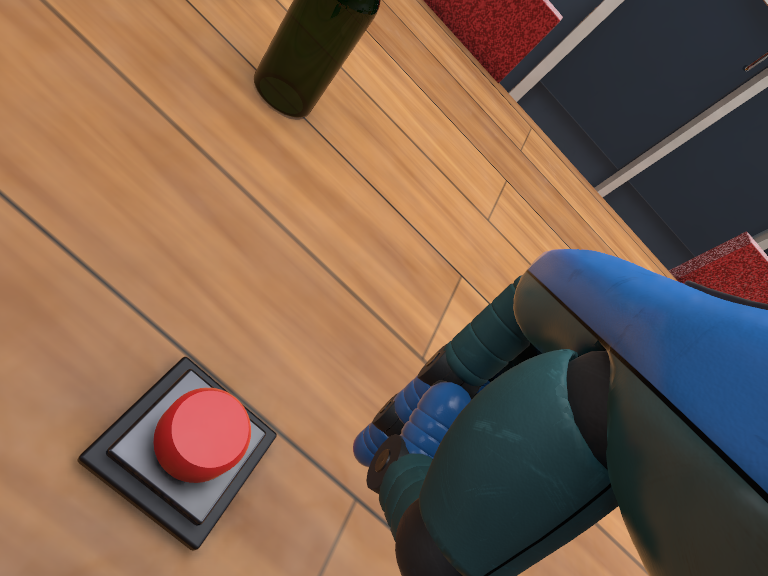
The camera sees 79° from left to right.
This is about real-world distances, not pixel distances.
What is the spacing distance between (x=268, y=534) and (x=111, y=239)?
0.624 feet

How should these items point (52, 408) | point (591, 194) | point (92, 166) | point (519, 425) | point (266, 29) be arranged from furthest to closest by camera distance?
point (591, 194) > point (266, 29) > point (92, 166) > point (52, 408) > point (519, 425)

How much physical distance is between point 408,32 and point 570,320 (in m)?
0.748

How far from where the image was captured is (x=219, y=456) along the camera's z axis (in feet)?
0.706

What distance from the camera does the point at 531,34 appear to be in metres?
0.813

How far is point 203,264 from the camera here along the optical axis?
0.996 feet

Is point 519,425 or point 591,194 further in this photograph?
point 591,194

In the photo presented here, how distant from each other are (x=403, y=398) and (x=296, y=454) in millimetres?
152

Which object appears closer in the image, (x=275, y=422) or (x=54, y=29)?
(x=275, y=422)

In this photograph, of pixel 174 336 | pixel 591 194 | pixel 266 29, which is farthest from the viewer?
pixel 591 194

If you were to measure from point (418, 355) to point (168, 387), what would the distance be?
199mm

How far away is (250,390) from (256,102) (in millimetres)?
268

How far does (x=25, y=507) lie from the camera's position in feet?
0.641

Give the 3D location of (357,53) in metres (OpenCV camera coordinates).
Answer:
(-0.033, -0.295, 0.584)

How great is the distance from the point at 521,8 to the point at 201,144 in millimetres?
689

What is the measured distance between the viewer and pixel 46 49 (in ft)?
1.020

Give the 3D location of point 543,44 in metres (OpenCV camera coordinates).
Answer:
(0.937, -1.431, 2.733)

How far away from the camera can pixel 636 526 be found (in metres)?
0.065

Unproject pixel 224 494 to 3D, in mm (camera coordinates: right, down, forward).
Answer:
(-81, 105, 237)

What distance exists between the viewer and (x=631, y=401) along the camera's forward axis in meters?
0.067

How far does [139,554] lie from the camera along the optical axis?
0.692 feet

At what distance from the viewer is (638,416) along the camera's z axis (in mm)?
65

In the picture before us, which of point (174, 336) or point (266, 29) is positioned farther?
point (266, 29)
